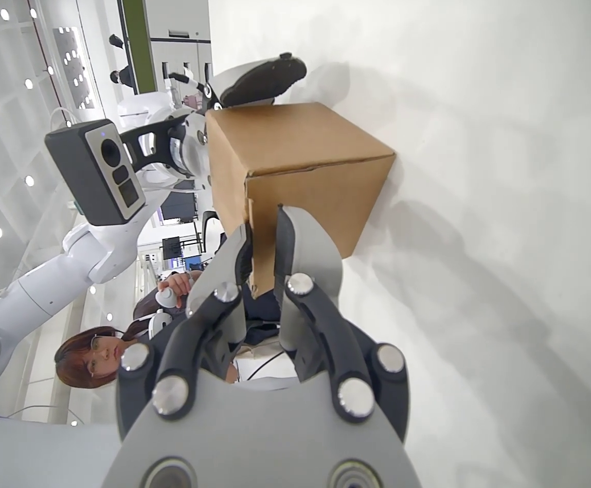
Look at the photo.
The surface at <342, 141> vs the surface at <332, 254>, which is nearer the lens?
the surface at <332, 254>

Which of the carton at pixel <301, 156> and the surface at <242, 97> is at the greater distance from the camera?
the surface at <242, 97>

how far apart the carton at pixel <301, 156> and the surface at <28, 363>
around 5.744 metres

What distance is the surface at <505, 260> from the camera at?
around 0.092 metres

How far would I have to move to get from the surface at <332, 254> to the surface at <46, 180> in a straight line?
around 7.017 metres

